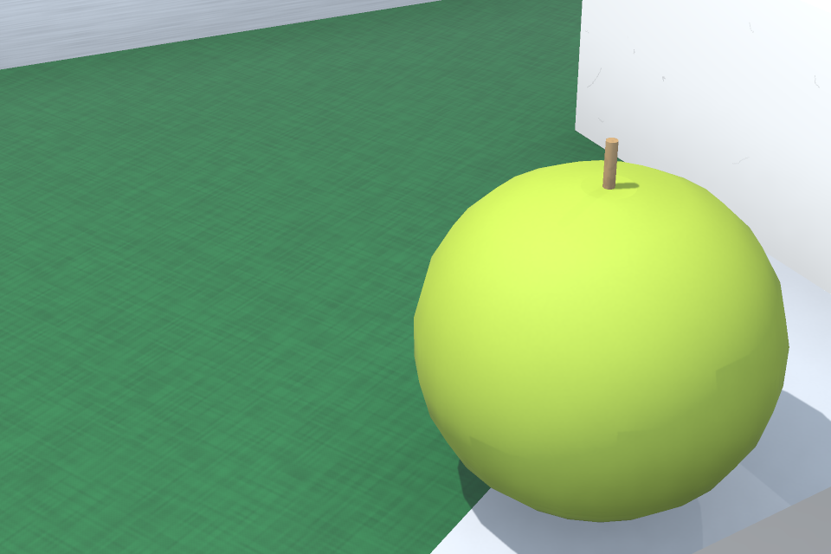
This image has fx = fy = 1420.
How far from the camera would you say pixel [334, 344] is? Tell me briefly.
The camera is 14.4 inches from pixel [334, 344].
the camera and pixel [600, 516] less than 30 inches apart?
yep
So how far is pixel [490, 357] from pixel [334, 344]? Tell me briefly.
That's roughly 4.0 inches.
Between pixel [600, 516] and pixel [110, 137], how far is it? Tell me briefly.
10.0 inches
